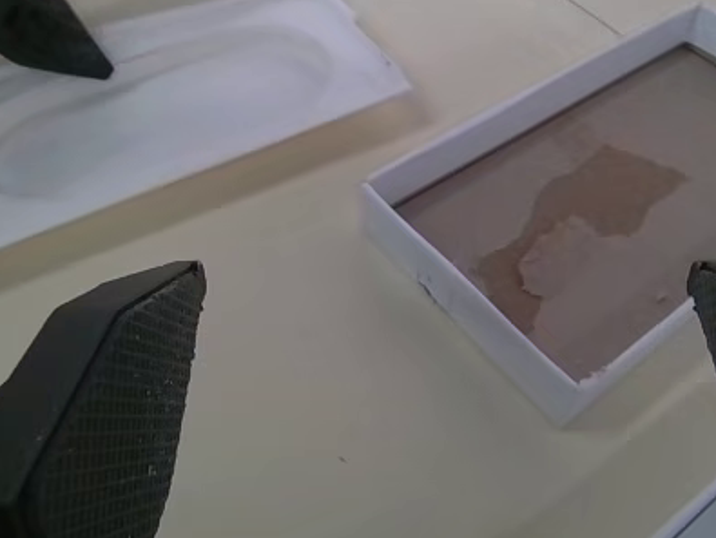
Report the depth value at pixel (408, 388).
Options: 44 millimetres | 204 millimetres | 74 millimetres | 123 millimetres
204 millimetres
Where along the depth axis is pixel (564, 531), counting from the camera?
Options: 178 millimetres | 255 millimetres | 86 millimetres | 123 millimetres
178 millimetres
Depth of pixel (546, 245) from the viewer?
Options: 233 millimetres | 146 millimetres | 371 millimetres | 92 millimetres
233 millimetres
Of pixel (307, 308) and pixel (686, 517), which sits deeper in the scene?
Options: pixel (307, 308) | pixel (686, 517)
pixel (307, 308)
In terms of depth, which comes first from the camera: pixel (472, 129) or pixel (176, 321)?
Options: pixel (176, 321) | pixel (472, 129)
pixel (176, 321)
